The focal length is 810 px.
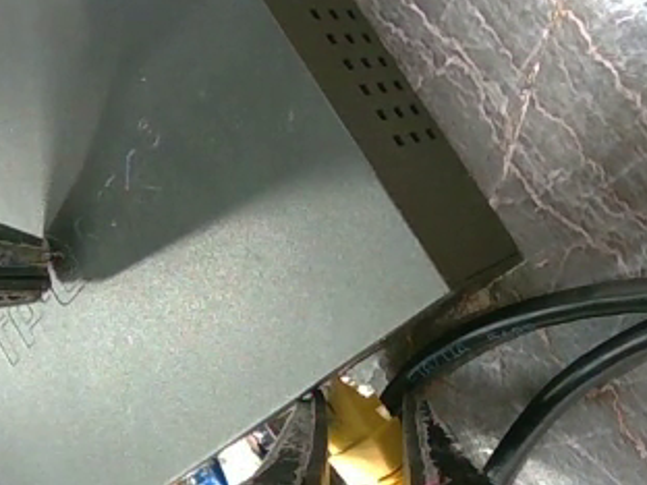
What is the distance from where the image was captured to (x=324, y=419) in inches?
5.13

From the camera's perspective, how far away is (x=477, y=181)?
5.45 inches

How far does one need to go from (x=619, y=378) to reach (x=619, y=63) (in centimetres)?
5.0

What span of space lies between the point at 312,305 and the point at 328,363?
0.033 feet

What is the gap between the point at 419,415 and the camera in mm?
128

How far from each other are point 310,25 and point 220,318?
5.3cm

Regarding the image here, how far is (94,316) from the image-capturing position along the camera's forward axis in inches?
6.69

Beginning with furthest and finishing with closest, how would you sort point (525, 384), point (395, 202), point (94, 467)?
1. point (94, 467)
2. point (525, 384)
3. point (395, 202)

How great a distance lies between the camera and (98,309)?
16.9cm

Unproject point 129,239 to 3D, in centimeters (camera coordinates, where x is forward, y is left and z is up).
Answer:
(15.7, 3.6, 0.0)

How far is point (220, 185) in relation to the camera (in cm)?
14.0

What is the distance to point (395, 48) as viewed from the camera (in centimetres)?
14.3

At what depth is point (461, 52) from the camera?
5.35 inches

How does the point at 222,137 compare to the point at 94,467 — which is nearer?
the point at 222,137

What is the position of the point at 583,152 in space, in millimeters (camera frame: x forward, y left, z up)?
(126, -41, 14)

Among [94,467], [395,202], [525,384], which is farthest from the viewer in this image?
[94,467]

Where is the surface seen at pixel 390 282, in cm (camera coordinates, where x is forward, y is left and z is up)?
(12.3, -1.0, -0.6)

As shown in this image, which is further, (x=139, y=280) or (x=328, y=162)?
(x=139, y=280)

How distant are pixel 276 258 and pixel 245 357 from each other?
21 mm

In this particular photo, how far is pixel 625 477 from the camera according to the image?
0.132m

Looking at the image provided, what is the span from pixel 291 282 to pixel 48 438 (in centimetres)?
9.0

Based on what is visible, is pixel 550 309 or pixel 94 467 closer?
pixel 550 309
